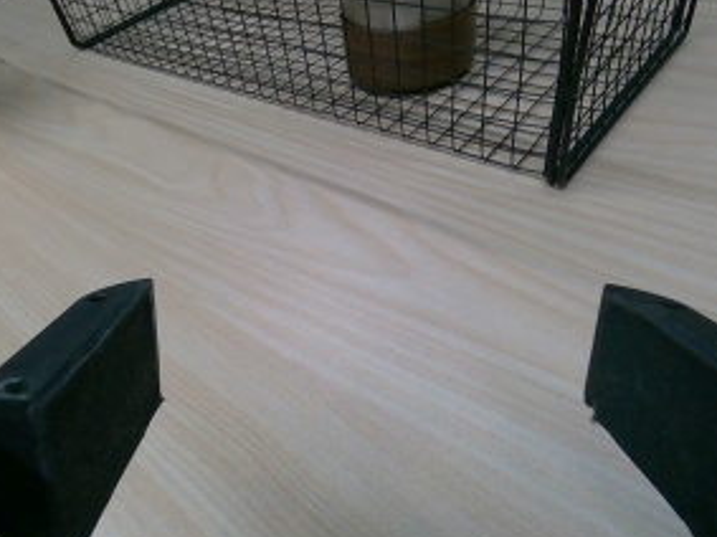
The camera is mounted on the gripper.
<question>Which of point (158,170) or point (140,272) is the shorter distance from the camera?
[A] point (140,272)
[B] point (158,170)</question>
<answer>A</answer>
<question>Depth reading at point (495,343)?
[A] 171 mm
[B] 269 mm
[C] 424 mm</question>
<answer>A</answer>
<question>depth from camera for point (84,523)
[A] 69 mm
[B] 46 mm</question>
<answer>A</answer>
